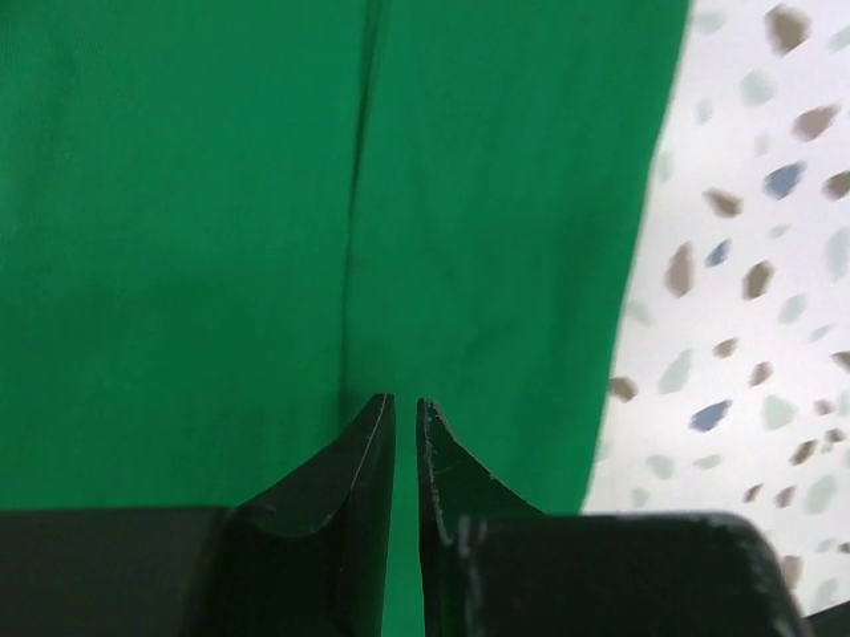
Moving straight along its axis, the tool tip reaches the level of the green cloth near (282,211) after 48mm.
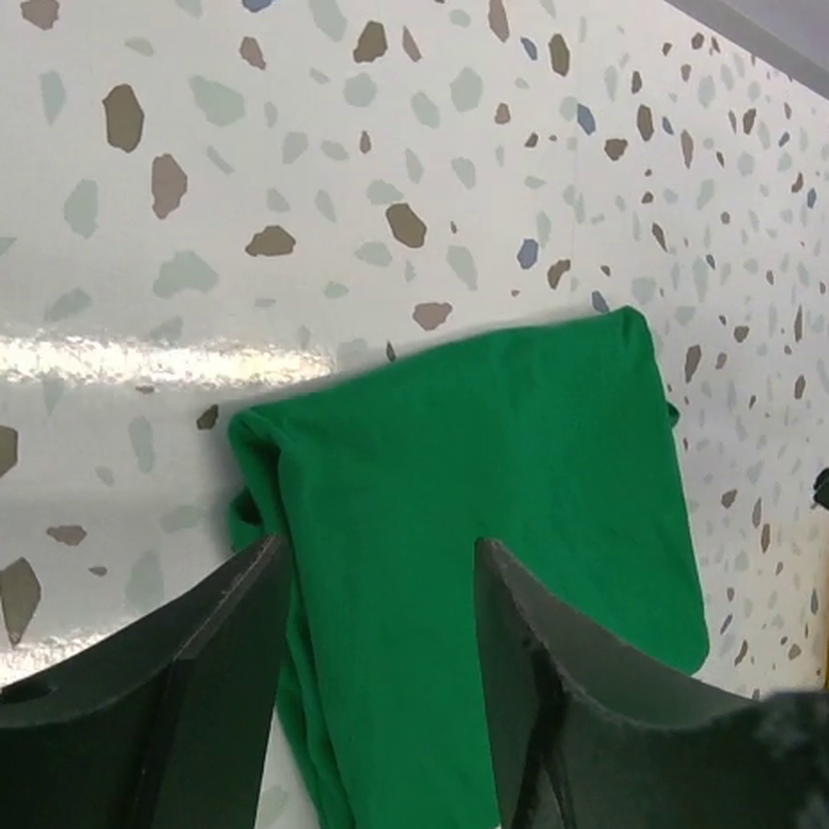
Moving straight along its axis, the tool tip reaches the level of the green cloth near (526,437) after 129mm.
